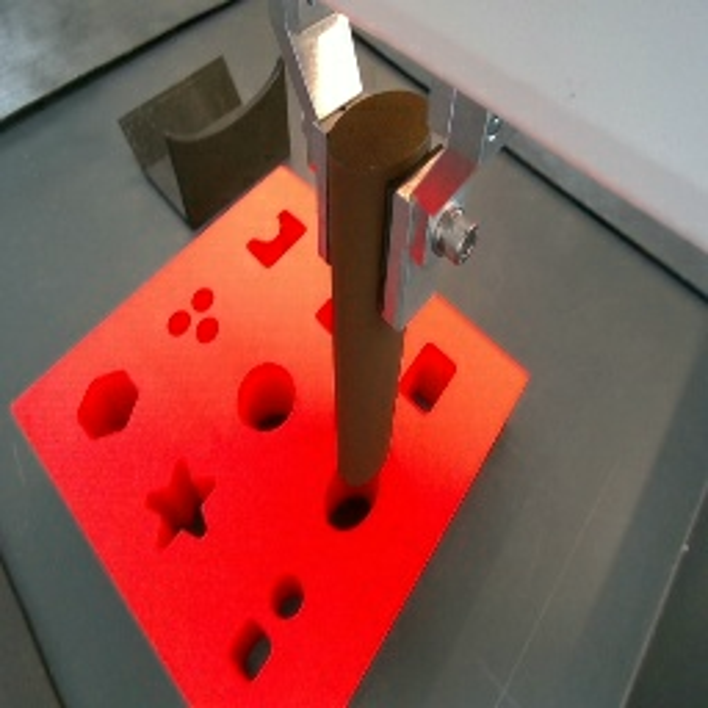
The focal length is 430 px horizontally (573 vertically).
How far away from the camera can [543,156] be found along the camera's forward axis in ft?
1.434

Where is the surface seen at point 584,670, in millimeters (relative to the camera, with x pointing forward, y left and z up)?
(252, -141, -138)

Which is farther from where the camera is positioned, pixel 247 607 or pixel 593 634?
pixel 593 634

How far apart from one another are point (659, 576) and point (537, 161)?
30.0cm

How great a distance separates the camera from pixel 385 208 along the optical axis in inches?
4.53

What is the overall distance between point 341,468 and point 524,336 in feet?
0.659

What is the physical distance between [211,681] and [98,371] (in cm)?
15.7

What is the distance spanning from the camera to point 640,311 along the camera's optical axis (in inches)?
14.40

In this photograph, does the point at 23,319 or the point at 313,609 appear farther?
the point at 23,319

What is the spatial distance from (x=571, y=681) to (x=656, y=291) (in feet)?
0.870

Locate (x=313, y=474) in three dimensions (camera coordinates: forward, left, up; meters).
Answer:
(0.246, 0.018, -0.050)

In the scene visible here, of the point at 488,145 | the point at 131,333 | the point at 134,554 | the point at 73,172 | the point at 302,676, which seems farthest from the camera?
the point at 73,172

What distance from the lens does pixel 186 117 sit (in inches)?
17.00

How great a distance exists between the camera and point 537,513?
29.1 centimetres

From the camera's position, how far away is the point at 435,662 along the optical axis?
0.826 feet

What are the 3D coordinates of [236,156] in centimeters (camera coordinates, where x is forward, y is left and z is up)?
(38.8, 9.8, 13.5)

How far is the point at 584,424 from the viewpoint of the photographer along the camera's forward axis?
1.048ft

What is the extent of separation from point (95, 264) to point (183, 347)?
0.515ft

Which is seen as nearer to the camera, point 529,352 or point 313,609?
point 313,609

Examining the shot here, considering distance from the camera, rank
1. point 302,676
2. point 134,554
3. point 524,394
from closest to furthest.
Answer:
point 302,676, point 134,554, point 524,394

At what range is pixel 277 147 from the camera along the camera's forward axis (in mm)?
423

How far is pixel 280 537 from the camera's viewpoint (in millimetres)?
231

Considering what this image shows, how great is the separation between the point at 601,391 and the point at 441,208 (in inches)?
11.47
